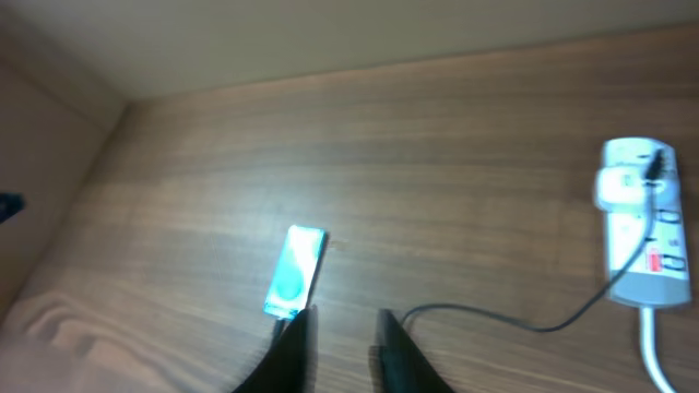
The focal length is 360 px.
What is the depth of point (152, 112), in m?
0.968
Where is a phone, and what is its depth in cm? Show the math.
Location: (304, 243)
Edge pixels: (281, 318), (308, 227)
Size in the image = √((308 − 281)² + (318 − 227)²) = 95 px
Real size ≈ 14.8 cm
Depth = focal length × real size / size in the image = 360 × 14.8 / 95 = 56.1 cm
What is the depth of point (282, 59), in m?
0.757
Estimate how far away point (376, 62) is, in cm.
70.9
